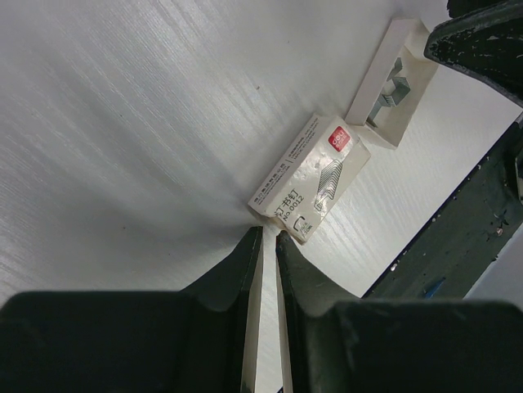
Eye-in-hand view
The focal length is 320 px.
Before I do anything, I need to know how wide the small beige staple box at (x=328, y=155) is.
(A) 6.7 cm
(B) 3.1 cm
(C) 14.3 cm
(B)
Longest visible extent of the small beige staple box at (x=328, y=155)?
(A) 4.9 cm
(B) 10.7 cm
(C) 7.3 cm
(A)
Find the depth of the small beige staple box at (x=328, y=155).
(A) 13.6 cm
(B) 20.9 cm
(A)
